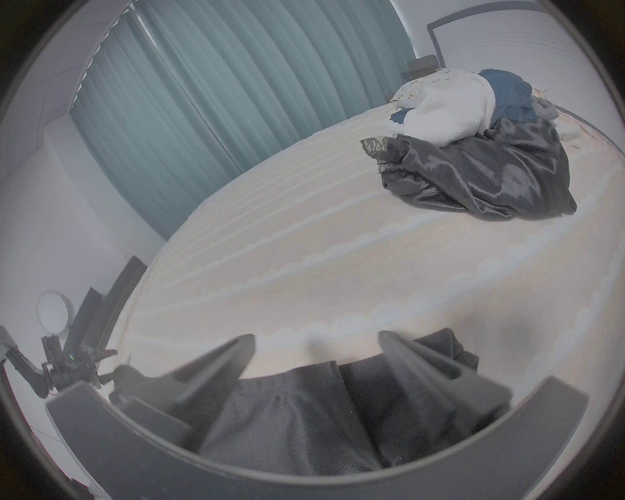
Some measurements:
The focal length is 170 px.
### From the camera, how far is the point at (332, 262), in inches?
Roughly 6.6 inches.

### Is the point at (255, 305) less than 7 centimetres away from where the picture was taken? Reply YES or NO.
NO

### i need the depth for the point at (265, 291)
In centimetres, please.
18.4 centimetres from the camera.

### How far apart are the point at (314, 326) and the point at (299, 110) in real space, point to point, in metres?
Straight line: 1.430 metres.

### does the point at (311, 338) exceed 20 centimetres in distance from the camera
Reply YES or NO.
NO

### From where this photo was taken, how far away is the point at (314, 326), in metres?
0.131 metres.

